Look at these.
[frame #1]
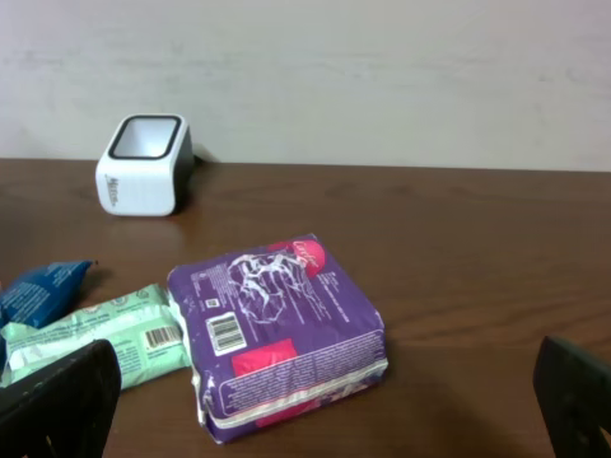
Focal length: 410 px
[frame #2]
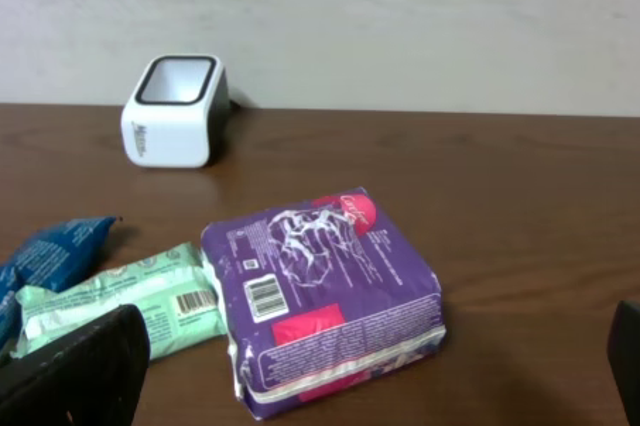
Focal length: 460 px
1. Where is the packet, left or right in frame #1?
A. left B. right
A
